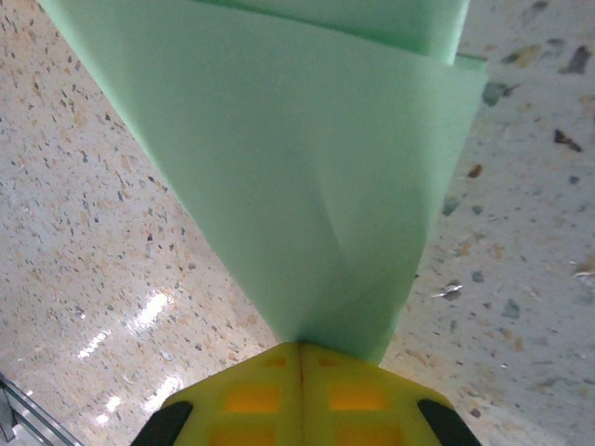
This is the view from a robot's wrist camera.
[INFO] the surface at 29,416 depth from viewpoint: 27 centimeters
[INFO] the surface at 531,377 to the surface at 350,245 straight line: 4 centimeters
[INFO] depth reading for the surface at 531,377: 6 centimeters
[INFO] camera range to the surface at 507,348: 6 centimeters
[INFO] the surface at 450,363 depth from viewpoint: 7 centimeters
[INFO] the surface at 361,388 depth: 7 centimeters
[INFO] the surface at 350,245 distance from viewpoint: 7 centimeters
